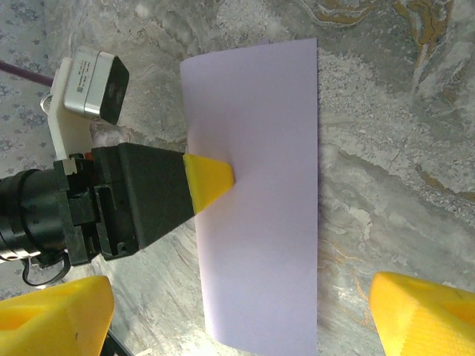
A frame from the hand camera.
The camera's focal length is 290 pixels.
| gripper tip distance to the paper at (251,96) (cm) | 15.0 |
